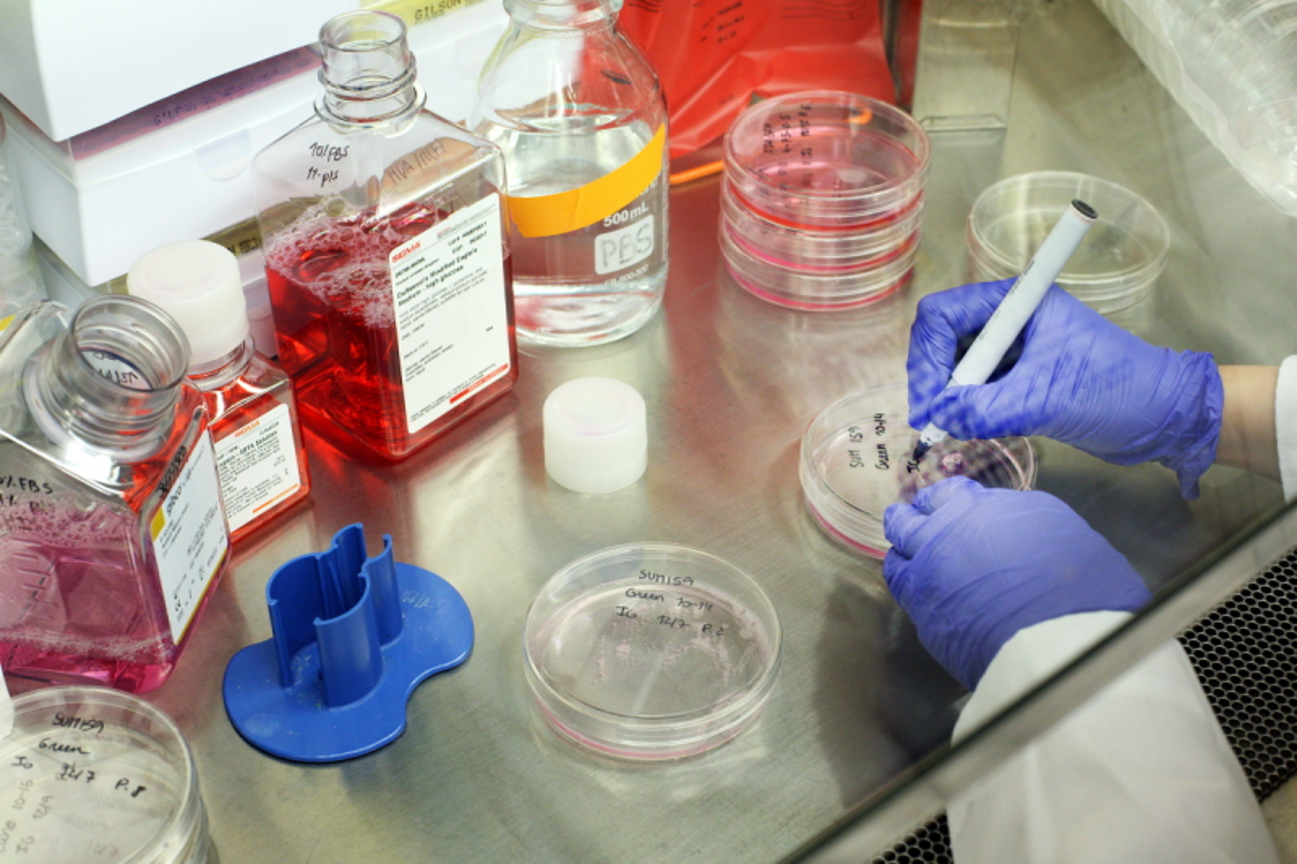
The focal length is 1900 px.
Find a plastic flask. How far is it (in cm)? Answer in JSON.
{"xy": [386, 252], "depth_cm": 74.6}
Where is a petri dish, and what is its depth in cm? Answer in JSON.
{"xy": [650, 650], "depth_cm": 72.2}
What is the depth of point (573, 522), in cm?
78.1
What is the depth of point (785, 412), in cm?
83.5
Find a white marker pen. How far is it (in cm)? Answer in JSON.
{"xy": [1017, 308], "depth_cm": 77.8}
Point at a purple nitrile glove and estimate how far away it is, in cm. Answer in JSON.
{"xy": [1069, 384], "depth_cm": 77.9}
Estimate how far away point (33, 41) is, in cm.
68.7
